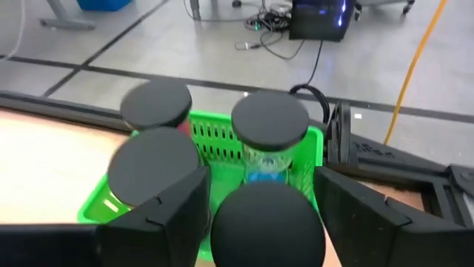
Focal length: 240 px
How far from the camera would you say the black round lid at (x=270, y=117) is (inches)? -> Roughly 5.9 inches.
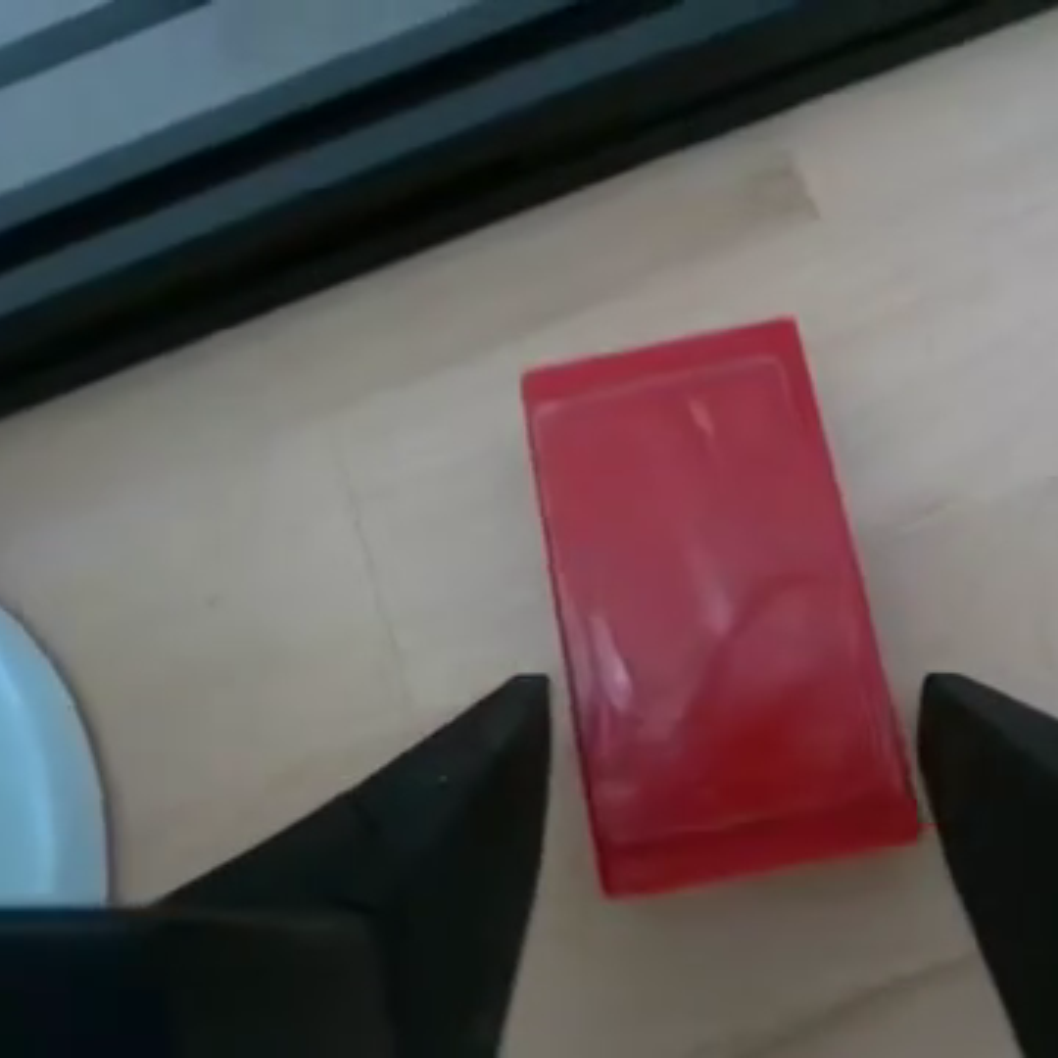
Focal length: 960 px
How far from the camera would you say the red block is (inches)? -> Roughly 4.0 inches.
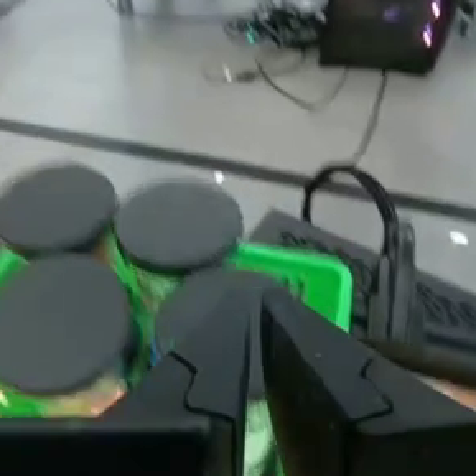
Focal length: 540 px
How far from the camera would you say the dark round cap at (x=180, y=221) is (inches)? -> Roughly 7.7 inches.
